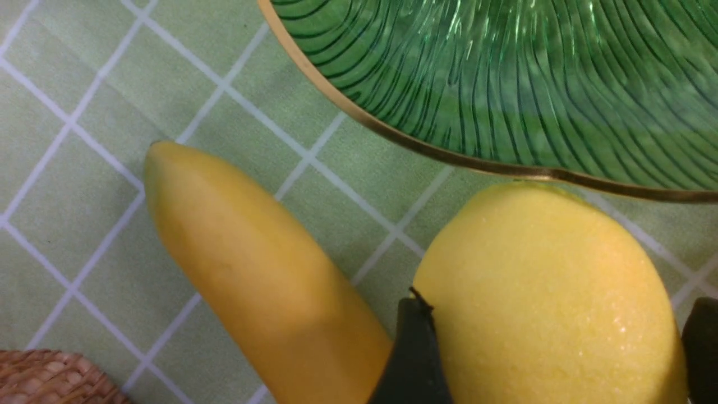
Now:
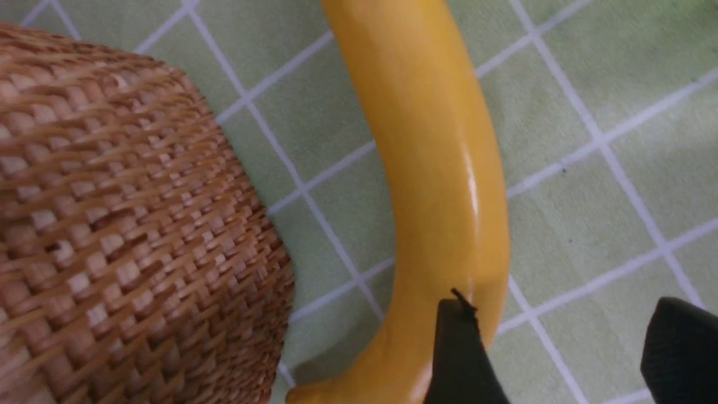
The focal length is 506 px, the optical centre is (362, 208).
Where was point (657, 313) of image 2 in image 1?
on the gripper
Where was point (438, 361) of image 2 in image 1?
on the gripper
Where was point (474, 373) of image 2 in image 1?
on the gripper
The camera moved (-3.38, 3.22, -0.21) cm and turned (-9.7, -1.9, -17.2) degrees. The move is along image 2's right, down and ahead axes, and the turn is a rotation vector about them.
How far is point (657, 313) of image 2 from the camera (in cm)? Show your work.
Same point in image 1: it moves with the camera, so can't triangulate
Estimated depth ≈ 11.3 cm
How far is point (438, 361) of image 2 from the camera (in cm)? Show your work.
Same point in image 1: it moves with the camera, so can't triangulate
Estimated depth ≈ 8.6 cm
